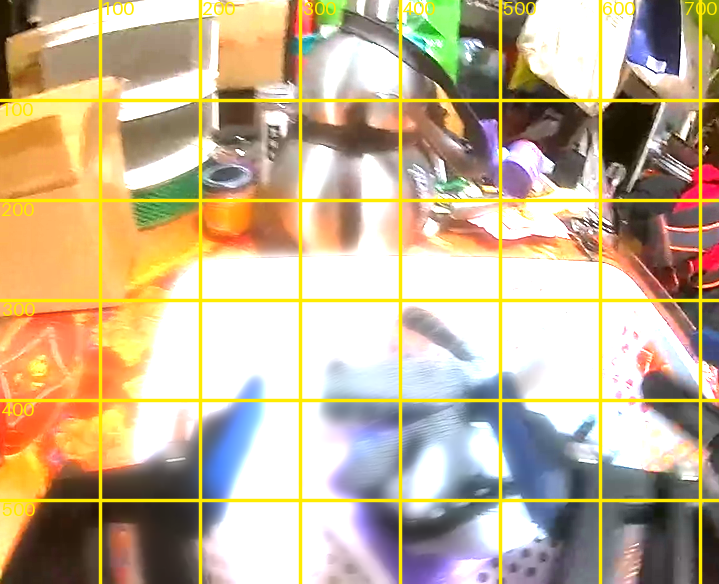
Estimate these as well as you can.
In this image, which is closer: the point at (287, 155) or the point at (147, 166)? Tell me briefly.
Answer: The closer one is the point at (287, 155).
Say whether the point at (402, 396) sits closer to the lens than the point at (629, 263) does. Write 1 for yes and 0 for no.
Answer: 1
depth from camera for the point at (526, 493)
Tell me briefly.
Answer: I'd say 75 mm.
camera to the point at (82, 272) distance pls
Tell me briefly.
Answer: Approximately 271 mm.
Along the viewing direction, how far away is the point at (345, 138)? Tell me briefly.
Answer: 275 mm from the camera.
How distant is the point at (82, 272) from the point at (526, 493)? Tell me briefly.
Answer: I'd say 352 mm.
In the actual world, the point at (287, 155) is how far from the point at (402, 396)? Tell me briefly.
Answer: Looks like 225 mm.
